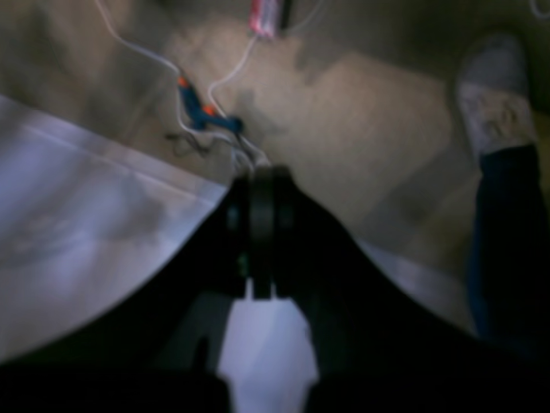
Guess how far the spot at pixel [366, 117] is from the lens.
Answer:
I'd say 18.0 inches.
How distant is the spot at pixel [287, 131] from the spot at pixel [404, 138]?
Answer:
Close to 6.7 inches.
Give me the direct distance from the spot at pixel [366, 117] to the spot at pixel [294, 115].
Answer:
Looks like 4.2 inches.
